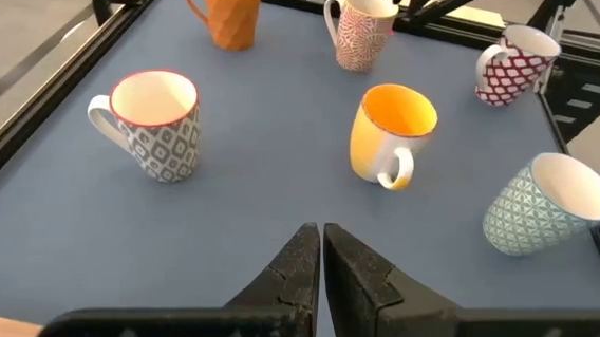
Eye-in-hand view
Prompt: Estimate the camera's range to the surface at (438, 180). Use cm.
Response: That's 47.0 cm.

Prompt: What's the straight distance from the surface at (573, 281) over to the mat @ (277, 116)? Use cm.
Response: It's about 42.1 cm.

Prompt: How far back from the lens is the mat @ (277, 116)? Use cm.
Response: Somewhere near 49.6 cm.

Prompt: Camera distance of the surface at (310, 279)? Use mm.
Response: Depth: 68 mm.

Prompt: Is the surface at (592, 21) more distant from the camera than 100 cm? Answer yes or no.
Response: yes

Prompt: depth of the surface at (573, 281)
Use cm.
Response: Around 40.5 cm.

